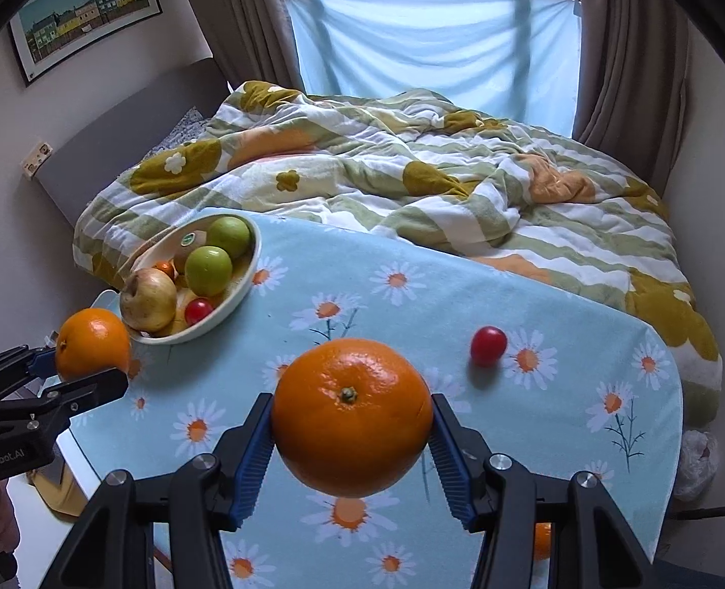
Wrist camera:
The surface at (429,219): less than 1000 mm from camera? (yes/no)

Yes

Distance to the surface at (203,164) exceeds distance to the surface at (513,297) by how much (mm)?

547 mm

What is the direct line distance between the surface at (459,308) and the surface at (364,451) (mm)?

223 mm

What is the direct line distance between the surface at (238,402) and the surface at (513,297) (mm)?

280 mm

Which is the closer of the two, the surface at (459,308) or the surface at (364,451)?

The surface at (364,451)

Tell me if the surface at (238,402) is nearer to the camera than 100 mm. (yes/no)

No

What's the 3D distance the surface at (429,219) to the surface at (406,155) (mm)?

297 mm

